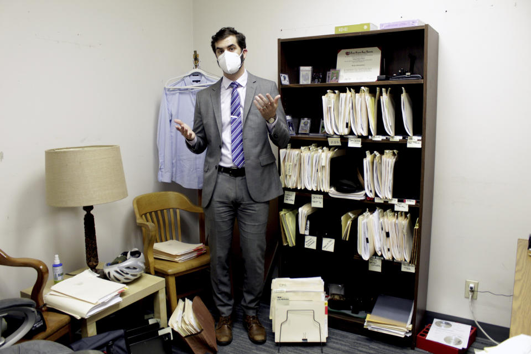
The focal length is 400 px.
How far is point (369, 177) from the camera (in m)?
2.35
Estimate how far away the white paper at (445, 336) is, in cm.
236.7
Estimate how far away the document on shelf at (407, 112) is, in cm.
222.9
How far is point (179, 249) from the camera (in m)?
2.65
